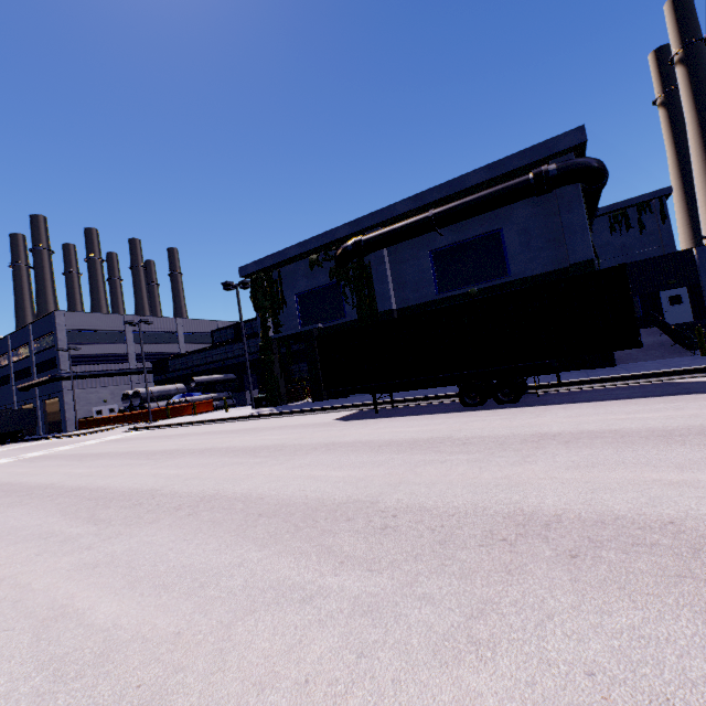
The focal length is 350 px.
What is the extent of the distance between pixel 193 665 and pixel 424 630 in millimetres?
1527

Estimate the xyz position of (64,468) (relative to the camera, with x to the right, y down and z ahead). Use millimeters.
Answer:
(-10323, 4125, 12633)

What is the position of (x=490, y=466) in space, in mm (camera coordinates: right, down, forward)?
(2117, 1743, 5441)

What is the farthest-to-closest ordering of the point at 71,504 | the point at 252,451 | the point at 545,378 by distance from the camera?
the point at 545,378 → the point at 252,451 → the point at 71,504

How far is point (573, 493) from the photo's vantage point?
13.1 feet

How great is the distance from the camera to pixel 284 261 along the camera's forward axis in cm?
2462

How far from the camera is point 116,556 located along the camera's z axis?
4242 millimetres

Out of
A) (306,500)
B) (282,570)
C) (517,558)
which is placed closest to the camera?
(517,558)

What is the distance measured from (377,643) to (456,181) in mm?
19888

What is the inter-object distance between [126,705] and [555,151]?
20671 mm

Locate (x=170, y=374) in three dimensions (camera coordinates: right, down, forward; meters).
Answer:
(-24.83, 2.92, 48.00)

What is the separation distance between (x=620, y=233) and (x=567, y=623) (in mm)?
49544

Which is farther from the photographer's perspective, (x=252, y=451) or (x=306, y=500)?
(x=252, y=451)

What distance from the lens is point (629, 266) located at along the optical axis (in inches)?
1043

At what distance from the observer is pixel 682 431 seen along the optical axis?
222 inches

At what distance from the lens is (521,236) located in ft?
58.3

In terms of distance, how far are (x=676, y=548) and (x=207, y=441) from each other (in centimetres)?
1387

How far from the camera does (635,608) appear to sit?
2.21 metres

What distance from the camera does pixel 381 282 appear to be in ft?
69.6

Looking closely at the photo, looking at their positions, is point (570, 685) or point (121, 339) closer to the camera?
point (570, 685)

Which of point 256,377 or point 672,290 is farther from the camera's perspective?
point 256,377

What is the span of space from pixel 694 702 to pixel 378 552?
2.23 m

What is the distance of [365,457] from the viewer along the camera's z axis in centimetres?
726
